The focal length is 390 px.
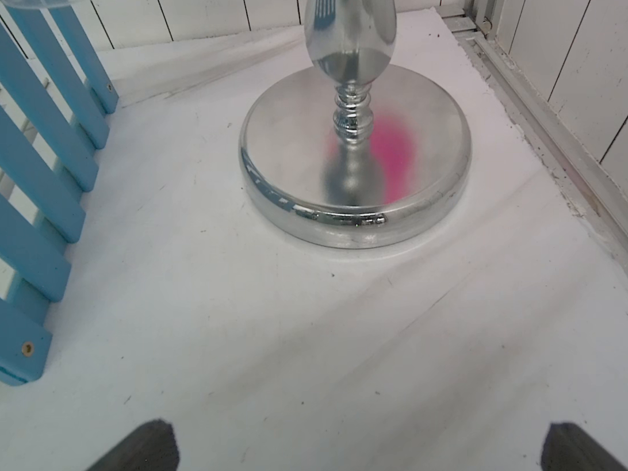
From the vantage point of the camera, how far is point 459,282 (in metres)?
0.196

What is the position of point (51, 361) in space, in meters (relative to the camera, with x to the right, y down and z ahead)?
(-0.119, 0.053, 0.197)

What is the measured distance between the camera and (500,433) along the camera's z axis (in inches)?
6.05

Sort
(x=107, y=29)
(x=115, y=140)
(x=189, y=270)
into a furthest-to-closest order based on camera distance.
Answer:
(x=107, y=29) > (x=115, y=140) > (x=189, y=270)

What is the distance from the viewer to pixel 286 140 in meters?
0.237

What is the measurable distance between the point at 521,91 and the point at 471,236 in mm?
186

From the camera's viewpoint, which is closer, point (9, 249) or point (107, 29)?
point (9, 249)

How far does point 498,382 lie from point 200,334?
0.140 meters

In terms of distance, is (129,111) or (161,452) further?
(129,111)

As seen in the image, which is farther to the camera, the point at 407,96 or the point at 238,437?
the point at 407,96

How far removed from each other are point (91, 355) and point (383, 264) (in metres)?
0.146

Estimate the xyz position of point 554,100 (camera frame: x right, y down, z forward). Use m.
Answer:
(0.217, -0.114, 0.319)

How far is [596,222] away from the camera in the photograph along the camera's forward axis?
21.4 centimetres

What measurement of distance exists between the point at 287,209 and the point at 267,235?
0.073 feet

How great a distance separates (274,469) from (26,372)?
116 mm

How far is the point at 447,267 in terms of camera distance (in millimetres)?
202

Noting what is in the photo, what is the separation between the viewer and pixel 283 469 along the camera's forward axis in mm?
158

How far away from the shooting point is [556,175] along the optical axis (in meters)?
0.244

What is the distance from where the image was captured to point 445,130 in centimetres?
23.1

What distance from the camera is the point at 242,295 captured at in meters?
0.206

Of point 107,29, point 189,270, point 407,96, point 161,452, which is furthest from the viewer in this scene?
point 107,29

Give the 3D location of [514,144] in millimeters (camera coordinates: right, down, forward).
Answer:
(146, -62, 262)

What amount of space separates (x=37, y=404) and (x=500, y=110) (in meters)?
0.327
